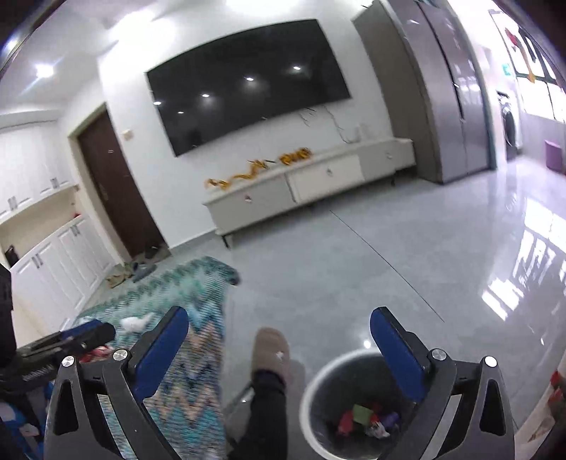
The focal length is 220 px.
the round white-rimmed dark waste bin @ (320, 375) depth - 37.5 cm
point (420, 86) range from camera - 104.0 cm
larger camera distance point (214, 358) or point (311, 185) - point (311, 185)
point (236, 393) camera depth - 63.4 cm
point (182, 302) camera distance - 38.0 cm
measured depth of point (414, 214) - 120.2 cm
range to point (367, 275) - 94.1 cm
